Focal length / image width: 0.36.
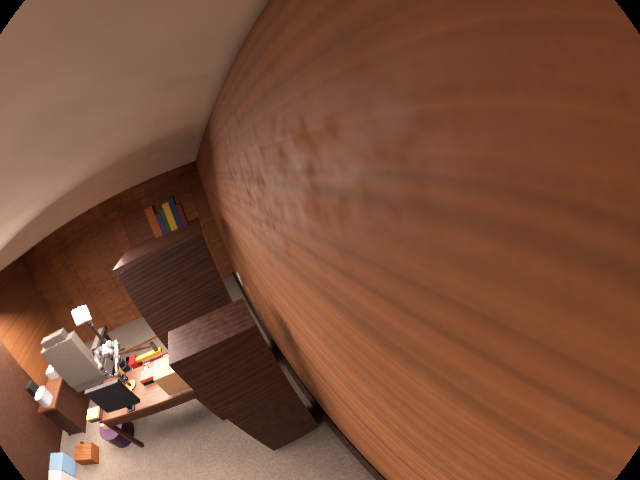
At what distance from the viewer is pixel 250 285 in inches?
89.78

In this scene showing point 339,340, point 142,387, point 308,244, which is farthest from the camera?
point 142,387

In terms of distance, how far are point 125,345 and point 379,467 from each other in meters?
4.92

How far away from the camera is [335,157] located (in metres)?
0.27

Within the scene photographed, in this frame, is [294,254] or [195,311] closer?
[294,254]

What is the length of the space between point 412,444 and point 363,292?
1.646 ft

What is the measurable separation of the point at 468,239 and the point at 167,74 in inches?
24.80

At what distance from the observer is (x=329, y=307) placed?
48.9 cm

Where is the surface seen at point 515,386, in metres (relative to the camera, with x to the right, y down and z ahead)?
(0.196, 0.147, 0.136)

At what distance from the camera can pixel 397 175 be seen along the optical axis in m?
0.20

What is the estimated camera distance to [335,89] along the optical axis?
0.693 feet

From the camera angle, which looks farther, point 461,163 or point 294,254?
point 294,254

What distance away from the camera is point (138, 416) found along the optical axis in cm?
132.4

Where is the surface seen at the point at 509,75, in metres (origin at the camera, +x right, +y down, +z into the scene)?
(0.113, -0.098, 0.077)

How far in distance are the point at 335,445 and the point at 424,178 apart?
97.05 inches

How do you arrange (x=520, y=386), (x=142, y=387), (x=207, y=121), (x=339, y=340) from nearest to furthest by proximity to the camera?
(x=520, y=386) < (x=339, y=340) < (x=207, y=121) < (x=142, y=387)

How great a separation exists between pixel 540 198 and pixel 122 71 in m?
0.61

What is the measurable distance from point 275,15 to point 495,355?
1.673 ft

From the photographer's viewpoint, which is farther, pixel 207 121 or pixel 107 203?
pixel 107 203

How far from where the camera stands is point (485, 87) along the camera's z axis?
0.313 ft

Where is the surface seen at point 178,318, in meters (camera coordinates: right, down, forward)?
(-1.302, 0.722, 1.747)

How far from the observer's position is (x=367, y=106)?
0.619 ft

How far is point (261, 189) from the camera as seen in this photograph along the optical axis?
582mm
